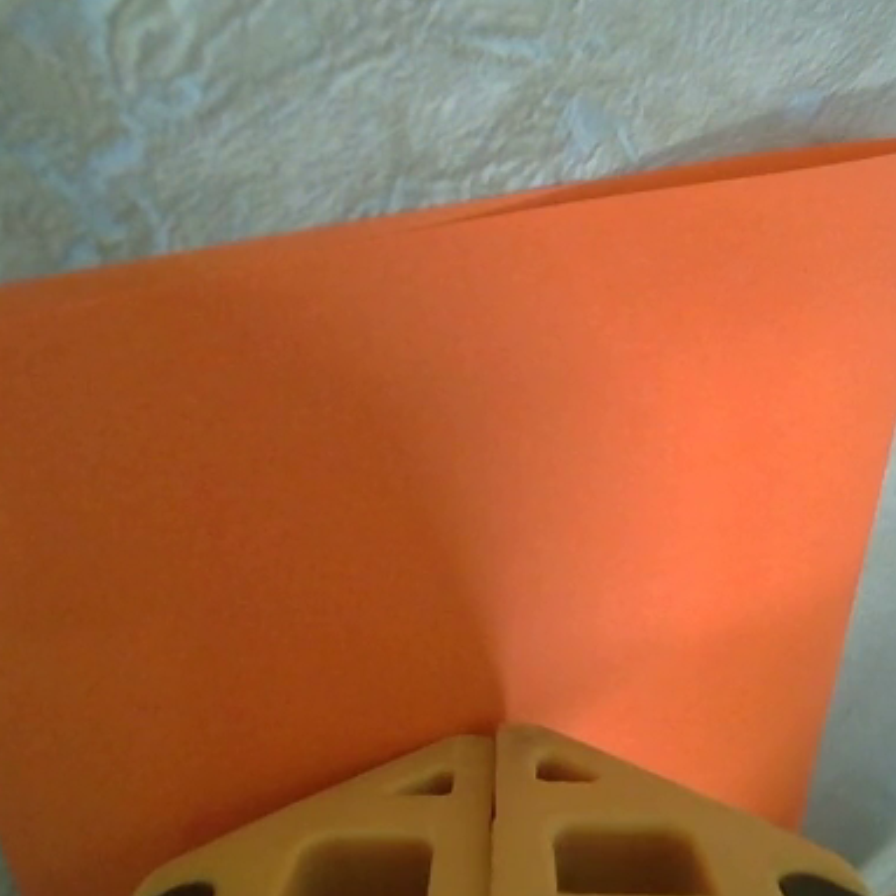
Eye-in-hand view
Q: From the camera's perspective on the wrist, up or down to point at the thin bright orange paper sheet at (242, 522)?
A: up
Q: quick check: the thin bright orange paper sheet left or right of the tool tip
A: left
